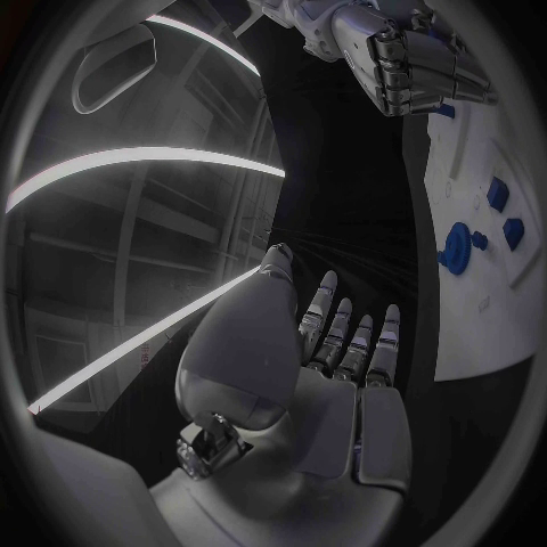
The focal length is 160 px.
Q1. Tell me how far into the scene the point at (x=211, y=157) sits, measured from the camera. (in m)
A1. 1.42

